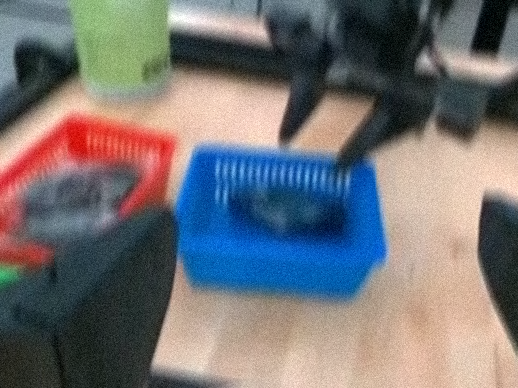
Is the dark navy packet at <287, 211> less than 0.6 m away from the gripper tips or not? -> Yes
